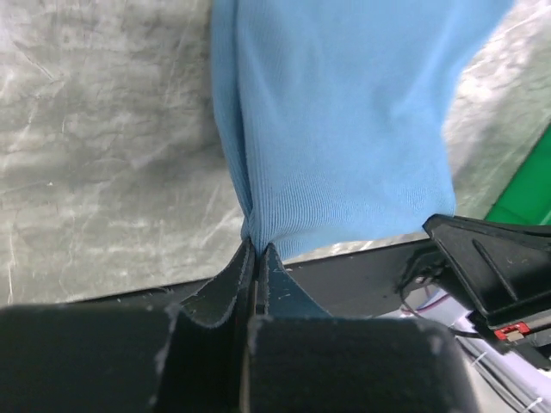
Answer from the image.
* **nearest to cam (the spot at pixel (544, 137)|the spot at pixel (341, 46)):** spot at pixel (341, 46)
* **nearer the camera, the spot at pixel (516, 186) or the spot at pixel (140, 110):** spot at pixel (140, 110)
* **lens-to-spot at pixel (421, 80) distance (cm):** 23
